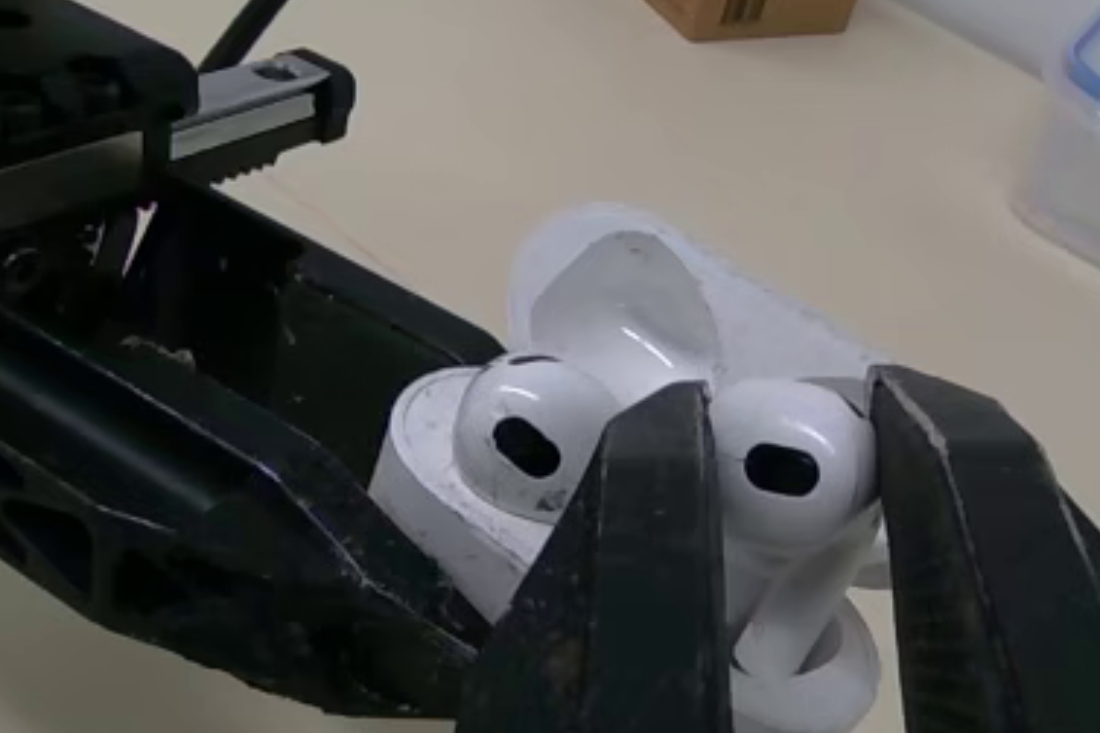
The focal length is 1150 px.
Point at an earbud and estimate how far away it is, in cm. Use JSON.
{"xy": [529, 424], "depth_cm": 10.1}
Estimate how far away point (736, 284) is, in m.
0.114
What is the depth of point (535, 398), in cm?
10.1
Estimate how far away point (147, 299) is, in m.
0.146
